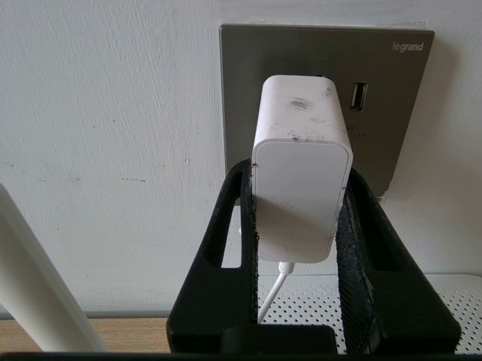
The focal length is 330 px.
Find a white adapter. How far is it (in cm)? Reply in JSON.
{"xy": [300, 190], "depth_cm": 10.6}
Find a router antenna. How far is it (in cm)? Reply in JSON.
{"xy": [8, 265], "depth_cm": 6.6}
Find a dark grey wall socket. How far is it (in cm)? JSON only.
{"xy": [394, 100], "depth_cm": 14.9}
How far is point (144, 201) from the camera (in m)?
0.190
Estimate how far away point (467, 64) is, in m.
0.147
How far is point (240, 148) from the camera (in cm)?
16.2
